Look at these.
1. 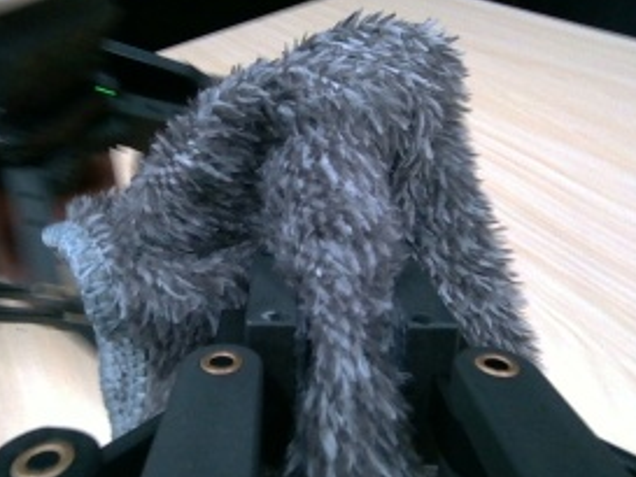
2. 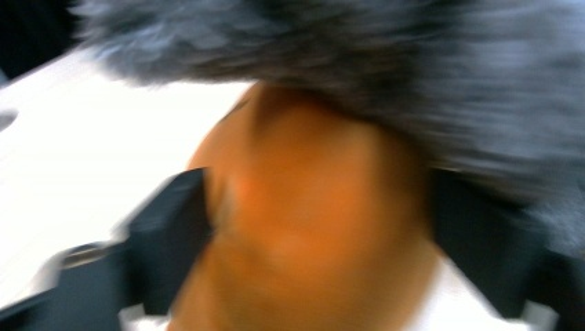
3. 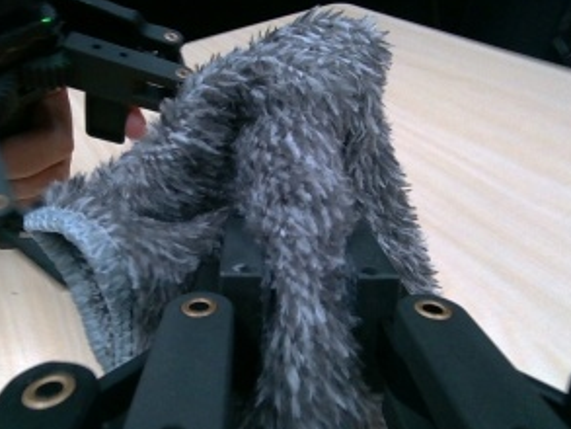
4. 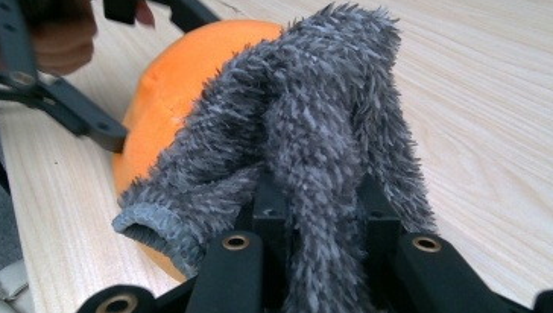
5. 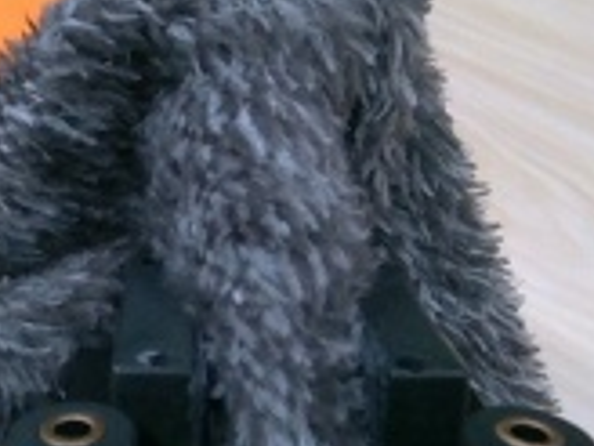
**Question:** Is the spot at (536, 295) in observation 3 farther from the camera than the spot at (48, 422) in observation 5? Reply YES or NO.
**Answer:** YES

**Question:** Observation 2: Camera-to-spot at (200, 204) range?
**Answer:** 81 millimetres

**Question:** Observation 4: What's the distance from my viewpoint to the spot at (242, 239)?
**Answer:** 69 millimetres

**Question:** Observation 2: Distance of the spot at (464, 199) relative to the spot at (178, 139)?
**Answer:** 268 millimetres

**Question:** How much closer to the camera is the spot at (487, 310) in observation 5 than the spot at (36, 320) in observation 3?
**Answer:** 135 millimetres

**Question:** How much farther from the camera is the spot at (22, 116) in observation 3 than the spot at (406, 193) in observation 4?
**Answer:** 79 millimetres

